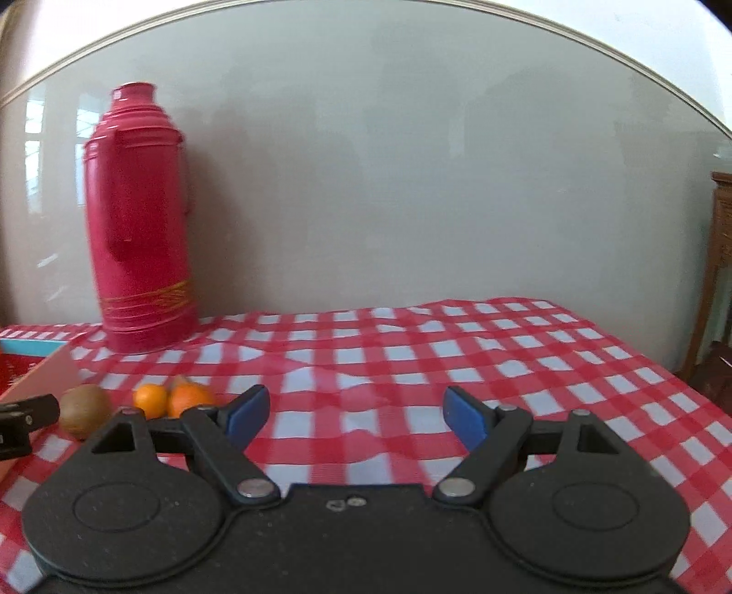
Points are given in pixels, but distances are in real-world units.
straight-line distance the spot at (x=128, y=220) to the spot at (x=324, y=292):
30.7 centimetres
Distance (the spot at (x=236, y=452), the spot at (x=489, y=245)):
53.3 centimetres
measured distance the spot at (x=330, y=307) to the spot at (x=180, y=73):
47.3 centimetres
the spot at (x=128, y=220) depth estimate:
32.1 centimetres
